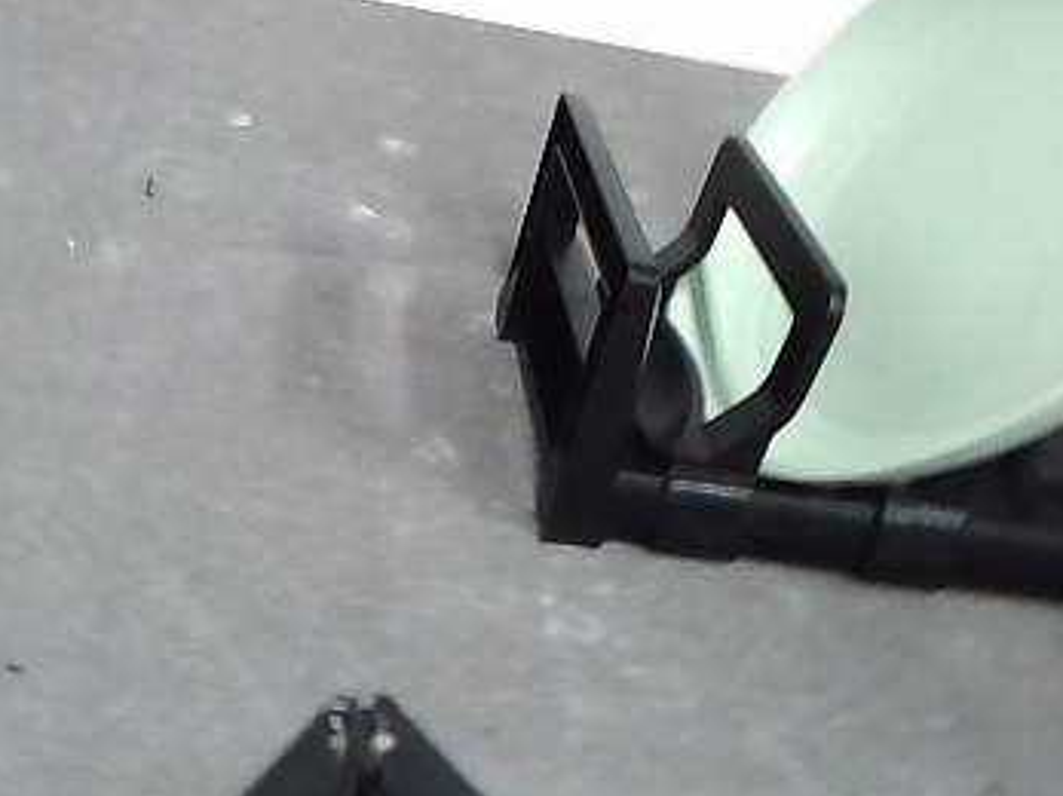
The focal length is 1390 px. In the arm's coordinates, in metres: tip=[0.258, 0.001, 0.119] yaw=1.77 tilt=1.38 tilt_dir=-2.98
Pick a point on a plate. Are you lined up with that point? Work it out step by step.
Plate: at (1049, 148)
Where the gripper would land, going straight down: below the image
Offset right in the image ≈ 0.186 m
Offset up in the image ≈ 0.263 m
Image right, in the arm's axes = (cos(yaw), sin(yaw)) = (cos(1.77), sin(1.77)) = (-0.198, 0.980)
Image up, in the arm's axes = (-sin(yaw), cos(yaw)) = (-0.980, -0.198)
Move = offset right × image right + offset up × image up = 0.186 × (-0.198, 0.980) + 0.263 × (-0.980, -0.198) = (-0.295, 0.130) m
New position = tip + move = (0.258, 0.001) + (-0.295, 0.130) = (-0.037, 0.131) m
Length of the move = √((-0.295)² + 0.130²) = 0.322 m
Lined up (within 0.02 m)? 0.322 ≥ 0.02, so no
